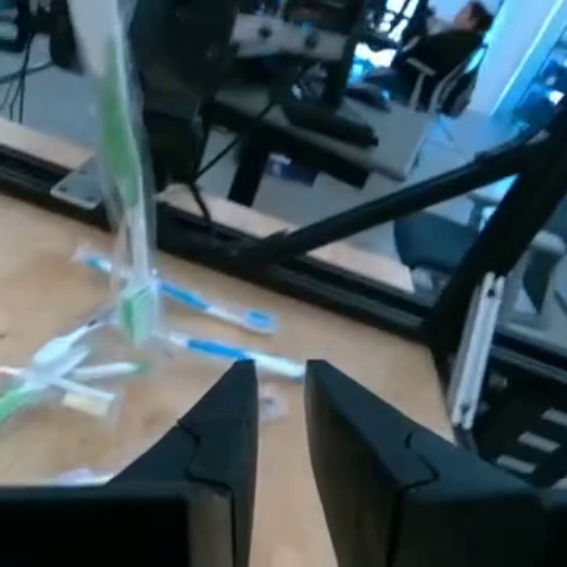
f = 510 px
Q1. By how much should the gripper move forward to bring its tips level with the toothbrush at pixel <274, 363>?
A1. About 30.1cm.

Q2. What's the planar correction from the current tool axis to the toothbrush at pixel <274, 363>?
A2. 2.7cm to the right and 15.8cm down.

